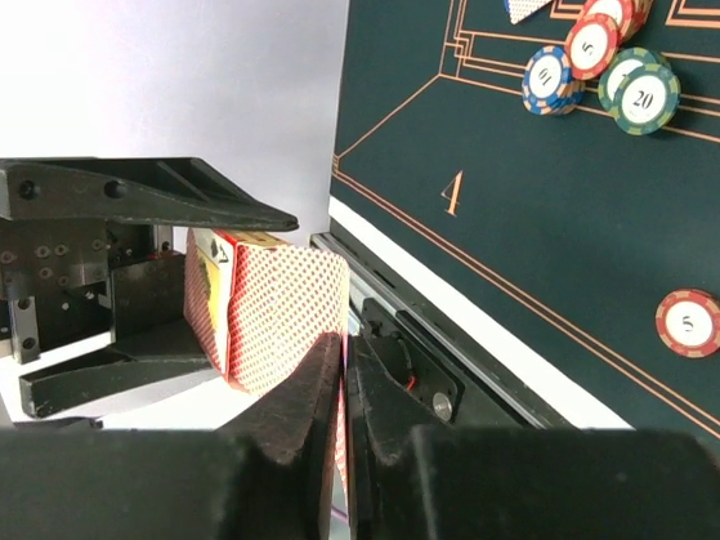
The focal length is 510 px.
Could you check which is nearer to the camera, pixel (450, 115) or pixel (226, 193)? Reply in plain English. Of the two, pixel (450, 115) and pixel (226, 193), the one nearest the camera is pixel (226, 193).
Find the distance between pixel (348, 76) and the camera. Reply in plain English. The range from the camera to pixel (348, 76) is 65.6 cm.
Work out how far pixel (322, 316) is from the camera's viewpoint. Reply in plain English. Seen from the camera, pixel (322, 316) lies at a depth of 15.4 cm.
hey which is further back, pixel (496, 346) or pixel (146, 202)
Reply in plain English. Of the two, pixel (496, 346) and pixel (146, 202), the farther is pixel (496, 346).
